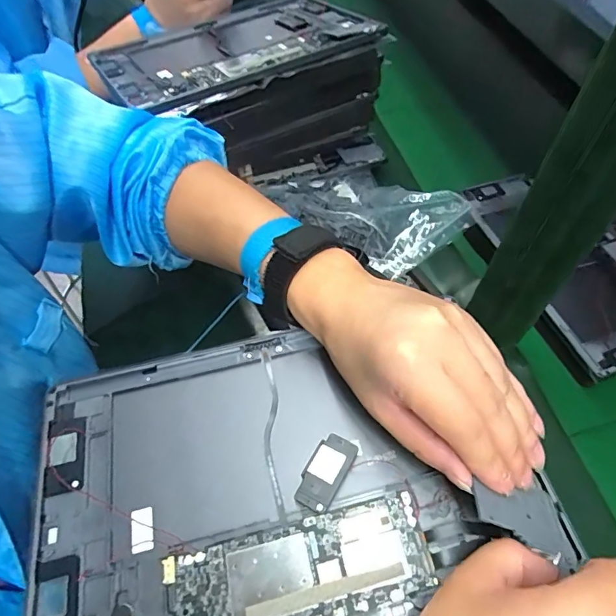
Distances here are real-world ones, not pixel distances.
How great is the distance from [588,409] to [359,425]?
0.855ft

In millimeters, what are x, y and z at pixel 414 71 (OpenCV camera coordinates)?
(173, -380, 732)

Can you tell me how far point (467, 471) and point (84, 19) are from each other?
34.66 inches

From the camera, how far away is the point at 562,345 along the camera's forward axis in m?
0.406

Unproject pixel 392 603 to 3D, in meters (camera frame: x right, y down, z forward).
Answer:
(0.039, 0.135, 0.200)

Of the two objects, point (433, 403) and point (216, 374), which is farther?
point (216, 374)

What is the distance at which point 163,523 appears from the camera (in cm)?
23.0

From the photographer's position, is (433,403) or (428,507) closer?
(433,403)

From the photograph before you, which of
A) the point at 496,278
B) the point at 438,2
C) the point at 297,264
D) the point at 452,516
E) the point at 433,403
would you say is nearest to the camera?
the point at 433,403

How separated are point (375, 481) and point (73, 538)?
153 mm

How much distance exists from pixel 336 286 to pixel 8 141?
7.89 inches

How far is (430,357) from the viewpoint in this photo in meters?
0.193

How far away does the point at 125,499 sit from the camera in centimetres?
23.8

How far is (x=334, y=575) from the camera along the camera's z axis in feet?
0.685

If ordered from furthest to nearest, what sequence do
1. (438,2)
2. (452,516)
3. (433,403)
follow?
1. (438,2)
2. (452,516)
3. (433,403)

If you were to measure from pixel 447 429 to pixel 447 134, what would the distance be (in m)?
0.569

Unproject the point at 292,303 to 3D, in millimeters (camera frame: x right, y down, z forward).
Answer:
(-9, -2, 264)

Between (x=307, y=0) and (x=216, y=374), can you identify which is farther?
(x=307, y=0)

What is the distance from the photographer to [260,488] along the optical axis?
0.236 metres

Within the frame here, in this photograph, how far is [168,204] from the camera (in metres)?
0.315

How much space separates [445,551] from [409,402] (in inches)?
3.11

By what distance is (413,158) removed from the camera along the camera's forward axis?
0.637 m

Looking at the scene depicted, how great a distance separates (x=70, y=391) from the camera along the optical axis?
0.891ft
